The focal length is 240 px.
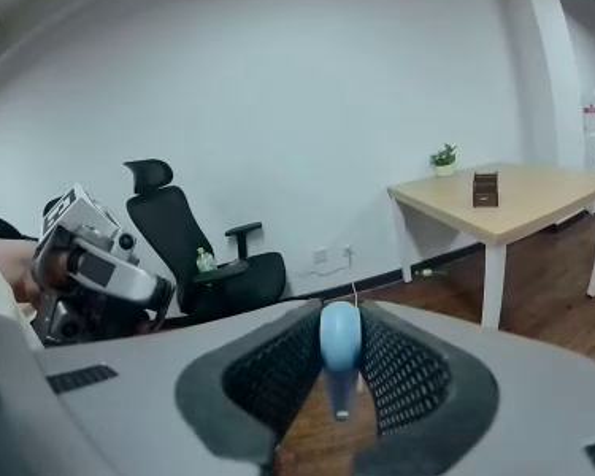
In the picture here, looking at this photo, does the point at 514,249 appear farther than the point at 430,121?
Yes

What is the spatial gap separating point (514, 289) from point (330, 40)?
1995 mm

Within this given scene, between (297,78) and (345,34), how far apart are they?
436mm

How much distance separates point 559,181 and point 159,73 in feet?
7.751

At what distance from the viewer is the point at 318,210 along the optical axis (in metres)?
1.533

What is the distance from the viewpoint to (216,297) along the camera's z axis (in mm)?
1140

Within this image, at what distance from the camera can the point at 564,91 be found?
0.914 meters

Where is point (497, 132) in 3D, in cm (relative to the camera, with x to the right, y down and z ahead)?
(152.2, -75.5, 130.8)

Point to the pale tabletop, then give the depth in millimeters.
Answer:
[522,192], 746 millimeters

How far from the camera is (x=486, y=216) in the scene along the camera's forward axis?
0.687 metres

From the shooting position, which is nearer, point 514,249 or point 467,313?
point 467,313

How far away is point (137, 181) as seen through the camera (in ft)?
3.350

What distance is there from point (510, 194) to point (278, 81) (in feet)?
4.593

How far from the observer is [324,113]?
1.318 m

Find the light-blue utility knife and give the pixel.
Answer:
[340,348]

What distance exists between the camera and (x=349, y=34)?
1.129m

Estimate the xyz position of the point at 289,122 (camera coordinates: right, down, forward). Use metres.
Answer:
(-0.067, -0.684, 1.343)

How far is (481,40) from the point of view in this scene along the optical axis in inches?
41.50
